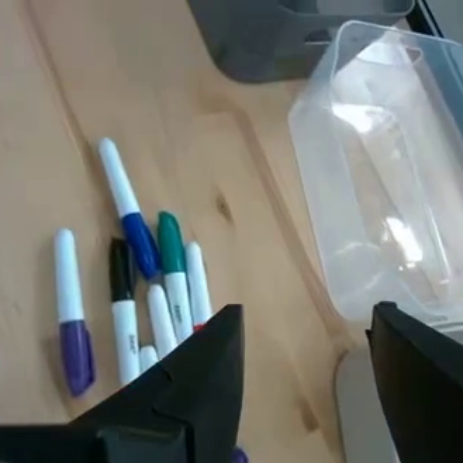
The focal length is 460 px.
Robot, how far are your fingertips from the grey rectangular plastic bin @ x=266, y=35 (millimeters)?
~259 millimeters
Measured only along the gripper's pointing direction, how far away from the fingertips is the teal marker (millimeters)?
~163 millimeters
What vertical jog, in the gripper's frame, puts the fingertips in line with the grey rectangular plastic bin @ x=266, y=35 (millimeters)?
up: 84 millimeters
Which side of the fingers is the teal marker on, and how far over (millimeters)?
left: 71 millimeters
